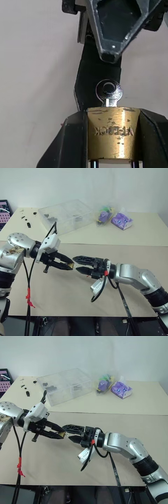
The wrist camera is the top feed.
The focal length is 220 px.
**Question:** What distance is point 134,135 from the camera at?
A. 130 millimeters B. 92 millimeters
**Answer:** B.

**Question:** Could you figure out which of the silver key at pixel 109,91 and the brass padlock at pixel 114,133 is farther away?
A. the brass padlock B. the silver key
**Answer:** B.

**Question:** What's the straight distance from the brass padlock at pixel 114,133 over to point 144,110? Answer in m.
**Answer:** 0.020 meters

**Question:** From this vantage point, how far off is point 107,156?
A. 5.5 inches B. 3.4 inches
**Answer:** B.

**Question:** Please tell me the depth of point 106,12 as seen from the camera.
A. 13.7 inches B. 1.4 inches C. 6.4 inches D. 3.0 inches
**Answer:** D.

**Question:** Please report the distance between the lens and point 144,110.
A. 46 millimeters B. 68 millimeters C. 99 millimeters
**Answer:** C.

